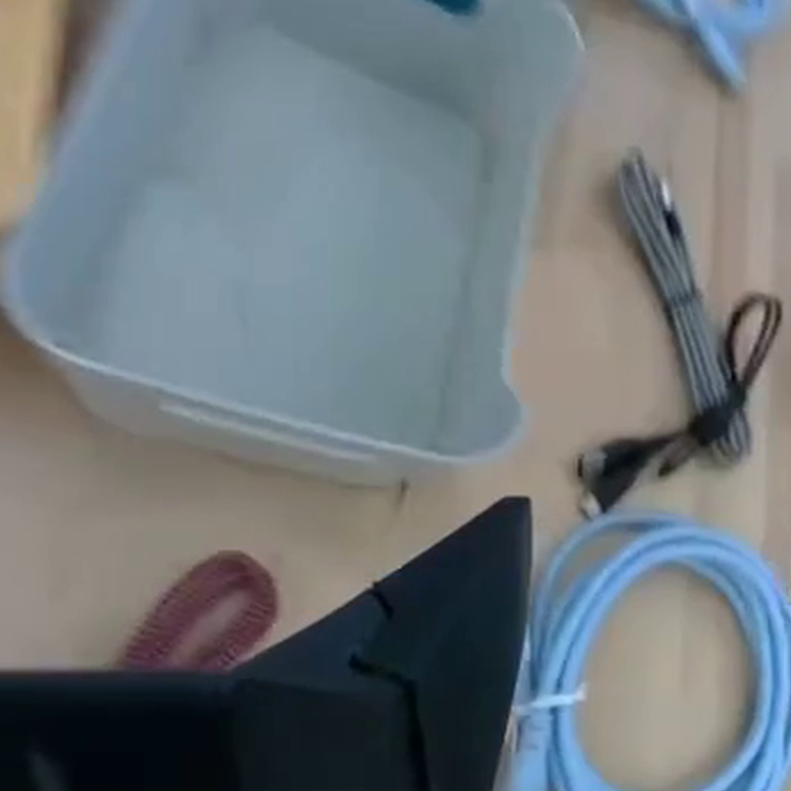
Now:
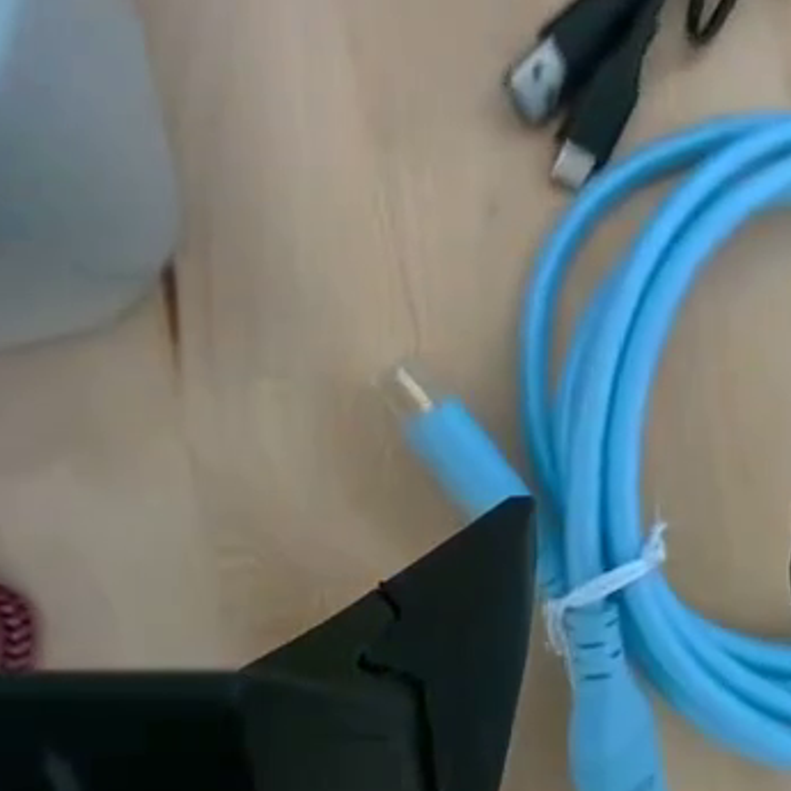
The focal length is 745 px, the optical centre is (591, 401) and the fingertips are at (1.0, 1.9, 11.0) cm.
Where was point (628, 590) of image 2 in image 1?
[564, 717]
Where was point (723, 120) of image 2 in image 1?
[662, 513]
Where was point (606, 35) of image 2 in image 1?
[625, 458]
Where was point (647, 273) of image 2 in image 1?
[614, 569]
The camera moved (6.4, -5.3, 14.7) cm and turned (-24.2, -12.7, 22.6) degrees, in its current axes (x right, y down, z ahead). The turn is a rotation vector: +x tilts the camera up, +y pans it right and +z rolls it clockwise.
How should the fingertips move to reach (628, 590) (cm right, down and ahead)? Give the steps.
Same point in image 1: (564, 717)
Lens distortion: small
With the camera's turn undone = (564, 717) rotated by (24.2, 12.7, -22.6) degrees = (783, 351)
Disparity in y = 351 − 590 = -239 px
Pixels from centre = 351 − 401 = -50 px
Depth = (focal length × move down − pixels from centre × move ahead) ÷ disparity = (745 × (-5.3) − (-50) × 14.7) ÷ (-239) = (-3948.5 − (-735)) ÷ (-239) = -3213.5 ÷ (-239) = 13.4 cm
Right of the camera = (x − centre x) × depth ÷ focal length = (628 − 591) × 13.4 ÷ 745 = 0.7 cm
Down from the camera = (y − centre y) × depth ÷ focal length = (590 − 401) × 13.4 ÷ 745 = 3.4 cm
From the fingertips = (right, down, depth) − fingertips = (0.7, 3.4, 13.4) − (1.0, 1.9, 11.0) = (-0.3, 1.5, 2.4) cm
Would closing now pinch that exact spot? no
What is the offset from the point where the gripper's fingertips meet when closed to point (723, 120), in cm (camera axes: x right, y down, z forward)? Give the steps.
Same point in image 1: (662, 513)
Lens distortion: small
With the camera's turn undone = (662, 513) rotated by (24.2, 12.7, -22.6) degrees = (815, 122)
Disparity in x = 815 − 723 = 92 px
Pixels from centre = 815 − 591 = 224 px
Depth = (focal length × move right − pixels from centre × move ahead) ÷ disparity = (745 × 6.4 − 224 × 14.7) ÷ 92 = (4768 − 3292.8) ÷ 92 = 1475.2 ÷ 92 = 16.0 cm
Right of the camera = (x − centre x) × depth ÷ focal length = (723 − 591) × 16.0 ÷ 745 = 2.8 cm
Down from the camera = (y − centre y) × depth ÷ focal length = (120 − 401) × 16.0 ÷ 745 = -6.0 cm
From the fingertips = (right, down, depth) − fingertips = (2.8, -6.0, 16.0) − (1.0, 1.9, 11.0) = (1.8, -7.9, 5.0) cm
Would closing now pinch that exact spot? no
